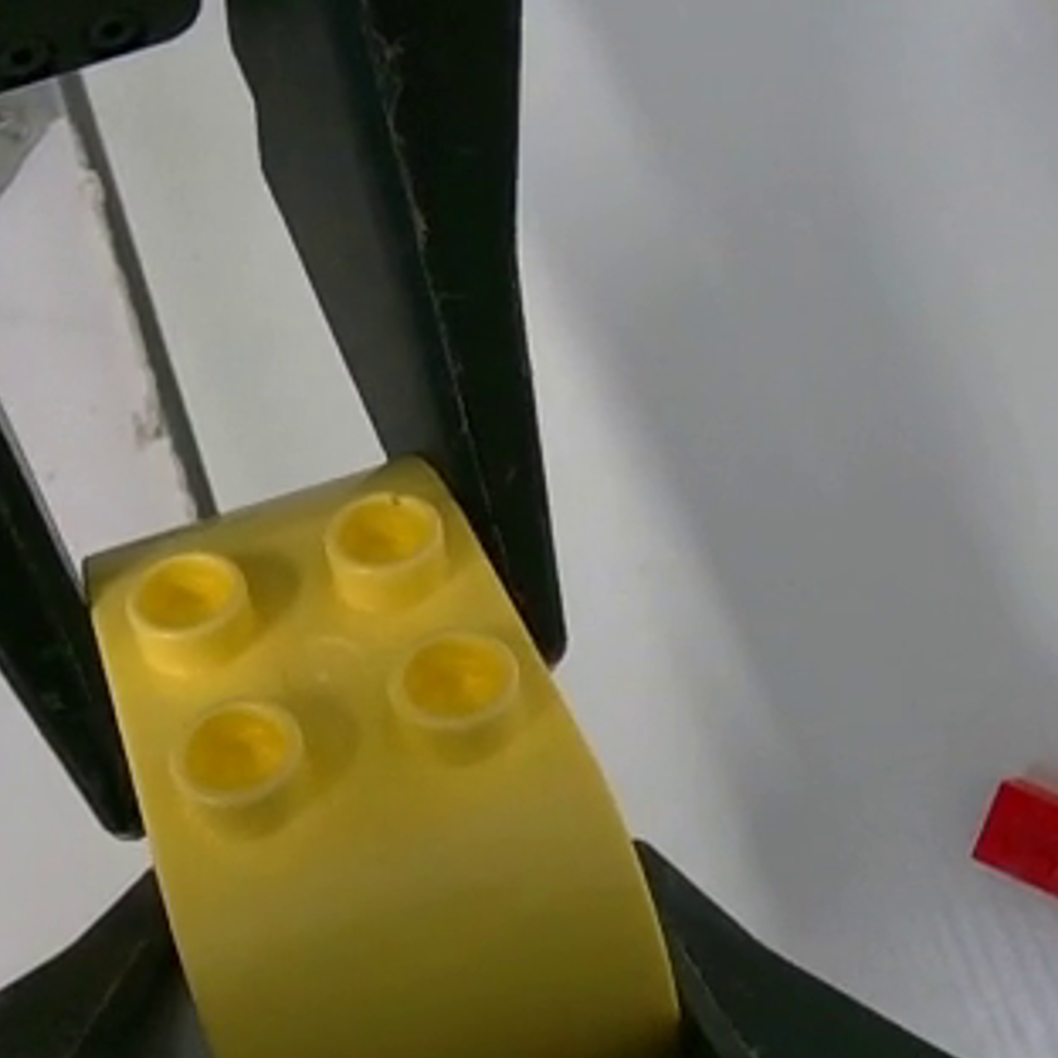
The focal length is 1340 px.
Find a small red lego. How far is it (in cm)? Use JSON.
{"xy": [1042, 839], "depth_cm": 23.9}
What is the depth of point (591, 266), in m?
0.312
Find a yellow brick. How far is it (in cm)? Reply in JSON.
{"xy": [418, 937], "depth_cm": 8.9}
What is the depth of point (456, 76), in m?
0.097
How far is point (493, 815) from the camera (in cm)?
9.2
